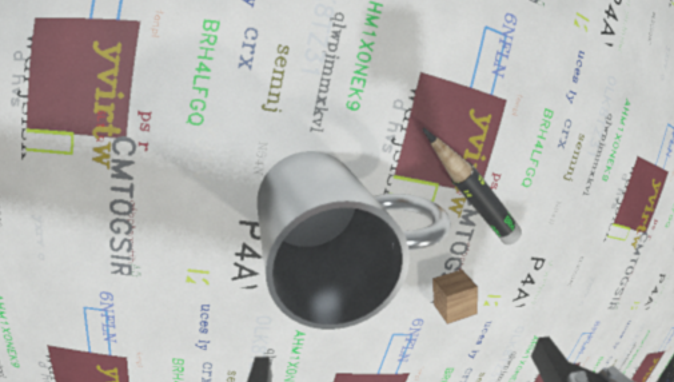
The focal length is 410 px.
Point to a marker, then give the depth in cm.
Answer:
(477, 193), 26.2 cm

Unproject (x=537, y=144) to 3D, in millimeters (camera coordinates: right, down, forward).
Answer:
(148, -37, 282)

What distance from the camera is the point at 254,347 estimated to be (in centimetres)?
28.6

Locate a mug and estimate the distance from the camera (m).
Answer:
(335, 245), 0.257 m

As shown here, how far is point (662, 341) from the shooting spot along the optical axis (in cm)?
44.3

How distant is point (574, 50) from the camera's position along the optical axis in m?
0.26

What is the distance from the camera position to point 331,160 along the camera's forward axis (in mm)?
233

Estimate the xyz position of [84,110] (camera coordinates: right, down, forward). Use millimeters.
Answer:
(-146, -51, 207)

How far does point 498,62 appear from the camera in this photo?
0.26m

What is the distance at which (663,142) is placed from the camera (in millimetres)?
315

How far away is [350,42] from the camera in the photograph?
0.23 m

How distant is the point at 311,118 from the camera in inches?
9.50

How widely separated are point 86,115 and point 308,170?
0.14 m

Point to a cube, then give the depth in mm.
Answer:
(455, 295), 277 mm
